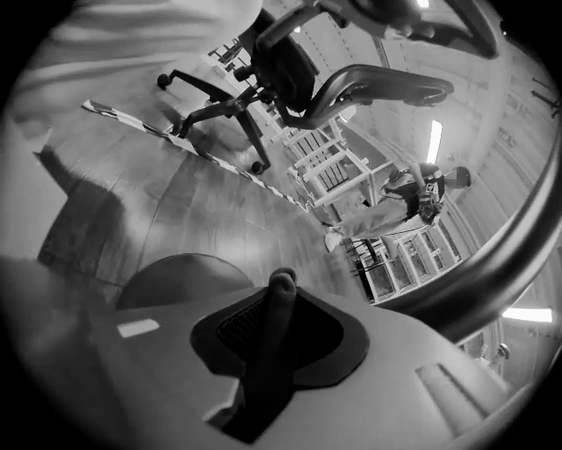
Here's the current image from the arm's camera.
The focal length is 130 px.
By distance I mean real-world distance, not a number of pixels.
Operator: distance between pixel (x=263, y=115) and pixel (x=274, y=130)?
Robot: Around 34 centimetres, point to point.
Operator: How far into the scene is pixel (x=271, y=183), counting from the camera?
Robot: Pixel (x=271, y=183) sits about 76 centimetres away.
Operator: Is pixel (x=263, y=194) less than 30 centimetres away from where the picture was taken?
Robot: nope
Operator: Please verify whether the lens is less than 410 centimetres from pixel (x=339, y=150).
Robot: yep
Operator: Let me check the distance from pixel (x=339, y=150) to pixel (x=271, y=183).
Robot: The distance is about 153 centimetres.
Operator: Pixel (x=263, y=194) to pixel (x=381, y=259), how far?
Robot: It comes to 268 centimetres.
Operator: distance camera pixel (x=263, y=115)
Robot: Close to 200 centimetres.
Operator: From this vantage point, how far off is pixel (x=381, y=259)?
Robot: 219 centimetres.
